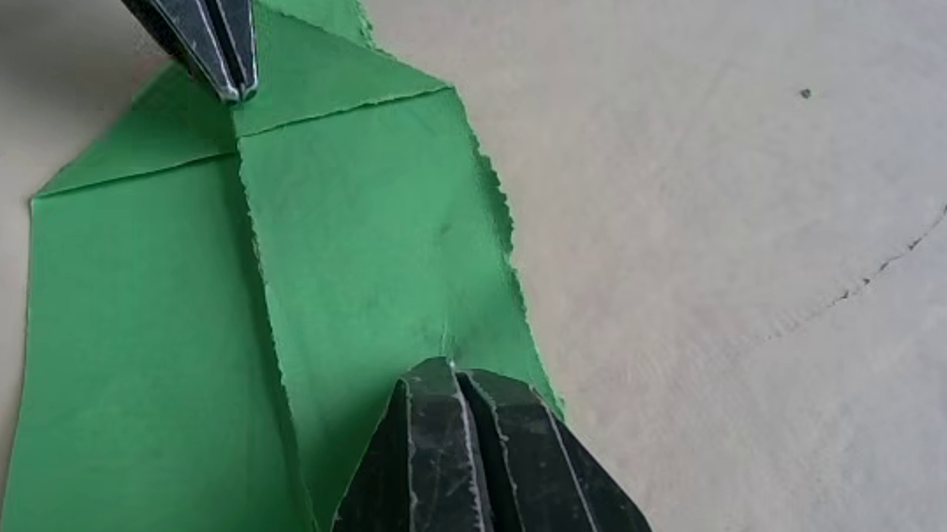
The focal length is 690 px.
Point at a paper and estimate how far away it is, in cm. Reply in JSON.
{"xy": [246, 267], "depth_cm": 12.1}
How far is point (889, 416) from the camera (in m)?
0.101
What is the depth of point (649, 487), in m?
0.100
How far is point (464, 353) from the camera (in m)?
0.109
